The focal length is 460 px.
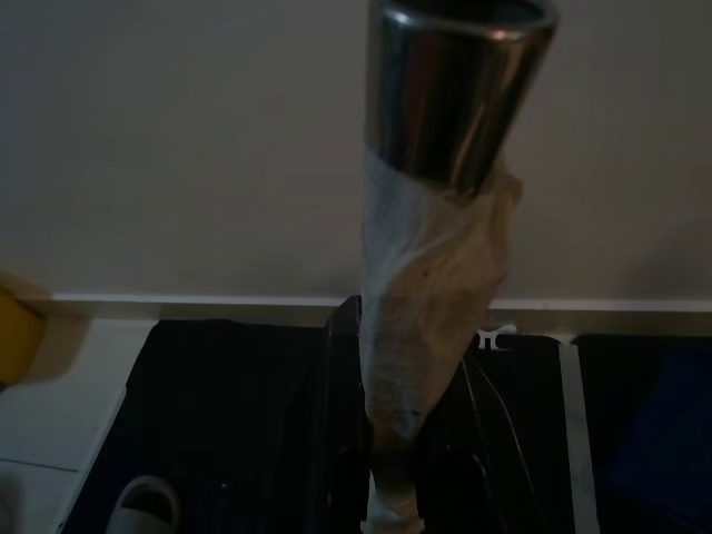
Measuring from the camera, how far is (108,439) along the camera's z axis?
0.847 metres

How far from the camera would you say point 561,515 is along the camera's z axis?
2.020ft

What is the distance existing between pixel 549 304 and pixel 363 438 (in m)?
0.743

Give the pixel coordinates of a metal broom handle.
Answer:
[456, 89]

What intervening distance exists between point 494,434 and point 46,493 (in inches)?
40.85

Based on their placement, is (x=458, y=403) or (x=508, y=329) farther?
(x=508, y=329)

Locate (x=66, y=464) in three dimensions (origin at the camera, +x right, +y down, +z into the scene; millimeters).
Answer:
(-546, 369, 842)

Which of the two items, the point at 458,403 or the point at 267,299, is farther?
the point at 267,299

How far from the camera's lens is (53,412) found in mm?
905

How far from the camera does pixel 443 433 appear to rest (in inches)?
2.49

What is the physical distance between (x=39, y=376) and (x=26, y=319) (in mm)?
125

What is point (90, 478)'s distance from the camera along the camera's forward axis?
2.671 ft

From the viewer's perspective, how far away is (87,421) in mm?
878

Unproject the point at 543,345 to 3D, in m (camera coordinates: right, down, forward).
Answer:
(0.309, 0.133, 0.763)

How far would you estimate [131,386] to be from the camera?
895mm

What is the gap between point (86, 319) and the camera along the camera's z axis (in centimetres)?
102.8

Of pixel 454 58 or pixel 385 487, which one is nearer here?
pixel 454 58
